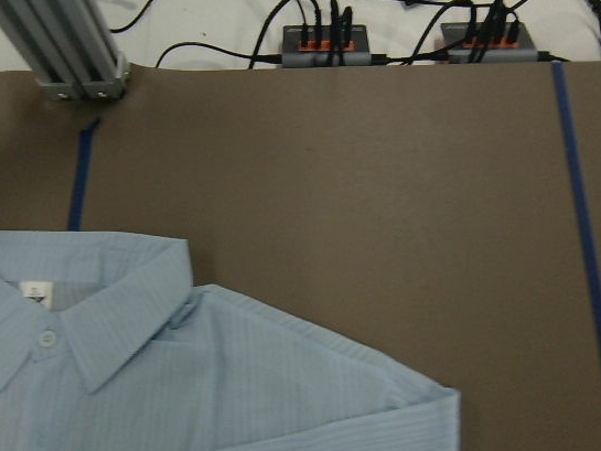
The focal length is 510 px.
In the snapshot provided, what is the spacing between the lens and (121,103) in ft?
1.514

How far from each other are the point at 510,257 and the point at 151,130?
32.6cm

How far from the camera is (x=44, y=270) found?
0.418 metres

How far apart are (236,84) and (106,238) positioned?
18.0cm

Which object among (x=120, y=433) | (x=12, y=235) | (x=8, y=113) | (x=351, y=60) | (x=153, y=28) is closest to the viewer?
(x=120, y=433)

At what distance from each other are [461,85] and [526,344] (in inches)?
9.09

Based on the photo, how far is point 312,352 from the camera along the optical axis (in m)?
0.400

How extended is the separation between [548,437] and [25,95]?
1.720 feet

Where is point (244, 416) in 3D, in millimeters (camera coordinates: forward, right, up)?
(386, -43, -145)

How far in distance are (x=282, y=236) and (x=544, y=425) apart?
24.6 cm

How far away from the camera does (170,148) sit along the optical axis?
449 mm

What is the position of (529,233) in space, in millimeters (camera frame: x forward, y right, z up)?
(427, 190, -6)

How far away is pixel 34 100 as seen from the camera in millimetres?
462

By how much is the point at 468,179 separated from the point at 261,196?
6.97 inches

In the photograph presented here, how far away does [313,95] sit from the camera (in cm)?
46.3

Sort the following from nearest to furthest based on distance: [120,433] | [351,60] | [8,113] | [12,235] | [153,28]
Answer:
[120,433] < [12,235] < [8,113] < [351,60] < [153,28]

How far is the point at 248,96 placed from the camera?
0.463 m

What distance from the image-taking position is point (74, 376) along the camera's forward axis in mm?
394

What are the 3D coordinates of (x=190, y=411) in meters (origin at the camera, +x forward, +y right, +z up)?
(0.387, -0.084, -0.143)

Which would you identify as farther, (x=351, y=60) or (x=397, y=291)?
(x=351, y=60)

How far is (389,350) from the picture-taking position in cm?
40.1

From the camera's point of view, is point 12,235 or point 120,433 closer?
point 120,433
